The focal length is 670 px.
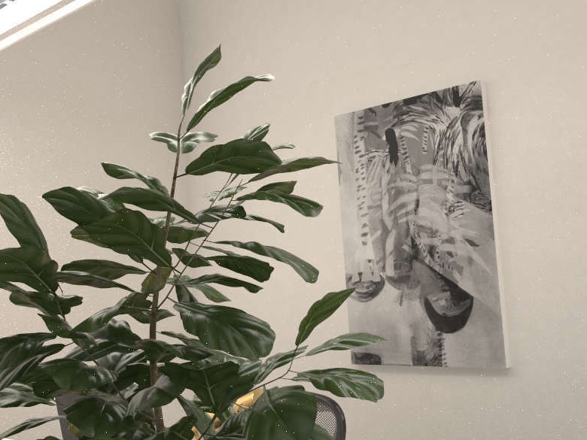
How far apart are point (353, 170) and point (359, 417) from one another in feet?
3.81

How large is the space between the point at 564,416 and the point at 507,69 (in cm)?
140

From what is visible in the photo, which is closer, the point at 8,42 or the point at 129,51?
the point at 8,42

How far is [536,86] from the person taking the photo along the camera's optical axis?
270 cm

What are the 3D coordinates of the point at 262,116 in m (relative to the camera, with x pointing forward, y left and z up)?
(3.58, 0.17, 0.55)

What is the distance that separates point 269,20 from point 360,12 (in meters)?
0.58

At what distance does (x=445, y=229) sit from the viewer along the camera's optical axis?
286 cm

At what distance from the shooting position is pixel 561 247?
2616mm

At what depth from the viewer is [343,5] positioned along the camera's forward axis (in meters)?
3.29

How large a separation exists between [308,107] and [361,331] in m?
1.15

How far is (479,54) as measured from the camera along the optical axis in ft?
9.38

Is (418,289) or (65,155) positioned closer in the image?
(418,289)

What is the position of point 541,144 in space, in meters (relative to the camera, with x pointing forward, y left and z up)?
(2.68, -0.98, 0.30)

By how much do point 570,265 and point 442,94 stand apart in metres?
0.89

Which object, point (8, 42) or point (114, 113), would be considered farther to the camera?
point (114, 113)

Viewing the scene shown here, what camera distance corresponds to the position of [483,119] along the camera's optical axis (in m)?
2.78

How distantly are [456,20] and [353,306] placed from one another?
1.35 m

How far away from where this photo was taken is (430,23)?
9.85ft

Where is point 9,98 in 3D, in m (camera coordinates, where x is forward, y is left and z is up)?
(3.06, 1.31, 0.56)

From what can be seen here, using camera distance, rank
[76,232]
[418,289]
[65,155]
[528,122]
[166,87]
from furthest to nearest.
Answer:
[166,87]
[65,155]
[418,289]
[528,122]
[76,232]

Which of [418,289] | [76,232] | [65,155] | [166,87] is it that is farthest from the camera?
[166,87]

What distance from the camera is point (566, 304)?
2.59 metres

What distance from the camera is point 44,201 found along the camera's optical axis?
10.3 ft
